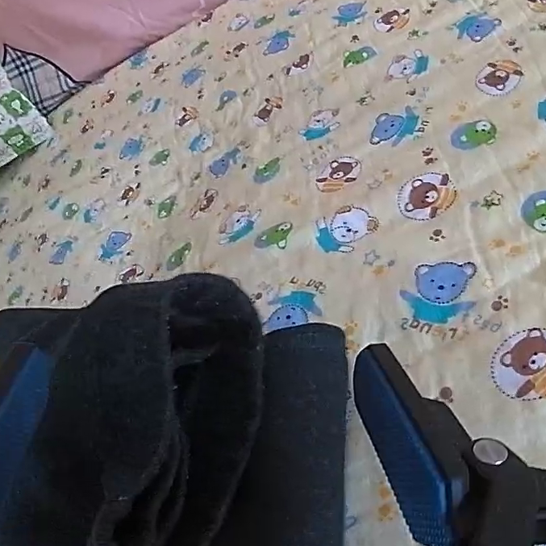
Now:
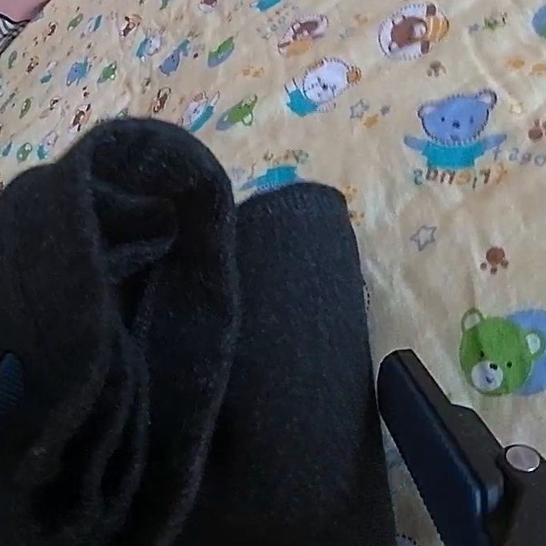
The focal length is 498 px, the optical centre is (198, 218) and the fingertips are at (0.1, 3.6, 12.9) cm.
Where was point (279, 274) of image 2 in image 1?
[288, 390]
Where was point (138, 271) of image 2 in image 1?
[185, 366]
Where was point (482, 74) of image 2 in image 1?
[471, 247]
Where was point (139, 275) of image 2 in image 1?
[186, 369]
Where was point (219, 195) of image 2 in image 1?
[253, 330]
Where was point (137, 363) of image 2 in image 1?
[182, 436]
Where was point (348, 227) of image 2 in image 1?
[343, 358]
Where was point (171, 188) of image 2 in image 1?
[218, 315]
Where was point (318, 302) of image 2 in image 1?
[313, 413]
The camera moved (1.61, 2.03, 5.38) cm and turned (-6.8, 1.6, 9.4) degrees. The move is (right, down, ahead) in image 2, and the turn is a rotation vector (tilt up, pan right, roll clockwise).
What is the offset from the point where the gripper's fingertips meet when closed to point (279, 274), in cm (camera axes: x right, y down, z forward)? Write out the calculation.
Match in image 1: (288, 390)
Lens distortion: too large to triangulate
Depth ≈ 11.4 cm
Right of the camera = (x − centre x) × depth / focal length = (279 − 198) × 11.4 / 498 = 1.9 cm
Down from the camera = (y − centre y) × depth / focal length = (274 − 218) × 11.4 / 498 = 1.3 cm
Offset = (right, down, depth) − fingertips = (1.9, 1.3, 11.4) − (0.1, 3.6, 12.9) = (1.8, -2.3, -1.5) cm
Between the fingers? no
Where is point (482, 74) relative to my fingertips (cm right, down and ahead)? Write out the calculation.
Match in image 1: (471, 247)
Lens distortion: too large to triangulate
Depth ≈ 14.9 cm
Right of the camera ≈ 10.0 cm
Down from the camera ≈ -5.0 cm
Offset = (right, down, depth) − fingertips = (10.0, -5.0, 14.9) − (0.1, 3.6, 12.9) = (9.9, -8.6, 2.0) cm
Between the fingers? no
